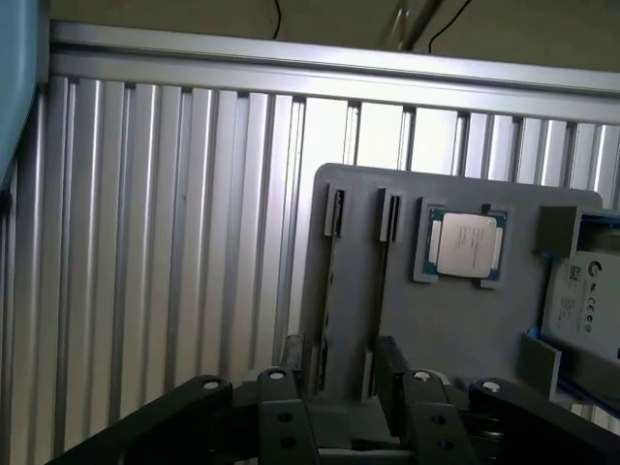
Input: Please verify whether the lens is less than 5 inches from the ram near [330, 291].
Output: Nope.
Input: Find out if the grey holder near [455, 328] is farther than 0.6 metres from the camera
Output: Nope.
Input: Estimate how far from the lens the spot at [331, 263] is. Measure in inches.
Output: Roughly 10.5 inches.
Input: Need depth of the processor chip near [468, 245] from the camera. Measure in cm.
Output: Roughly 25.6 centimetres.
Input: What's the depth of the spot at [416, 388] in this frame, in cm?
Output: Roughly 9.9 centimetres.
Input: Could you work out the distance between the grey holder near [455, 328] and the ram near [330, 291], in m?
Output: Roughly 0.094 metres.
